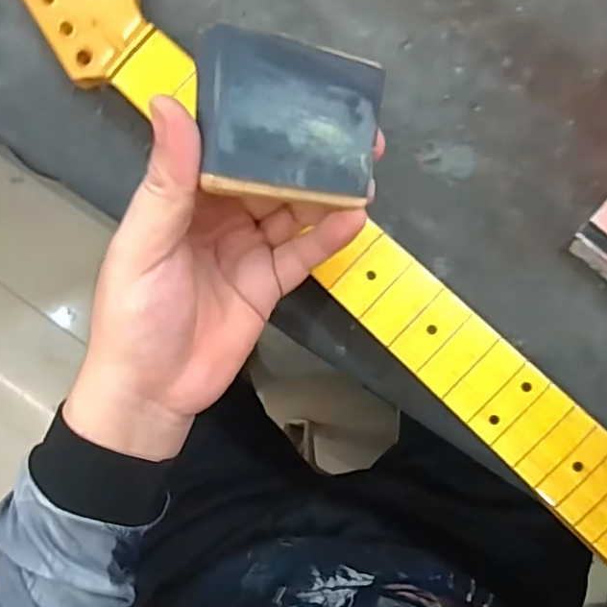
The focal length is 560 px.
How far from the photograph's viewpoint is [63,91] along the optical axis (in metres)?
0.399

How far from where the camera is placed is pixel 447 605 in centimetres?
37.0

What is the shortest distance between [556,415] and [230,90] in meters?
0.252

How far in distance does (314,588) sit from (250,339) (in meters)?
0.200

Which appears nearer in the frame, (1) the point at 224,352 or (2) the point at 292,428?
(1) the point at 224,352

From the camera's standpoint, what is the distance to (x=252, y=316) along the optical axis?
0.303 meters

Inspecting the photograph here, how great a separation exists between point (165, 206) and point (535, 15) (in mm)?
291

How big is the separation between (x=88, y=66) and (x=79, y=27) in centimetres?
2.7

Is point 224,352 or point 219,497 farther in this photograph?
point 219,497

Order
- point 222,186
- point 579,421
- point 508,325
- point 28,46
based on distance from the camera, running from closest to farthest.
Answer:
point 222,186 < point 579,421 < point 508,325 < point 28,46

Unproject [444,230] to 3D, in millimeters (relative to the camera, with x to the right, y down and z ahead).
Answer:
(88, -43, 375)

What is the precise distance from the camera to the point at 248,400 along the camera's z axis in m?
0.539

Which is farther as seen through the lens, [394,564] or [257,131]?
[394,564]

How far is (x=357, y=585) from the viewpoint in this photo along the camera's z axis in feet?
1.237

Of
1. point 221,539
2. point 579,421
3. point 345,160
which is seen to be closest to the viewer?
point 345,160

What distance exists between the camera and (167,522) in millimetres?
469

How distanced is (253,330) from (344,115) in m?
0.115

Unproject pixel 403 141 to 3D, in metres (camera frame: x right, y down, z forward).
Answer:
(0.063, -0.099, 0.386)

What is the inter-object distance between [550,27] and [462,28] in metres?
0.054

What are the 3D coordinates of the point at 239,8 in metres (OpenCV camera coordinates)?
(-0.044, -0.189, 0.403)

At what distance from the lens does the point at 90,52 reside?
38.9cm

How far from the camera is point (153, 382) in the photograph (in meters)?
0.265

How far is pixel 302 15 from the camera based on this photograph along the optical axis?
0.402 m
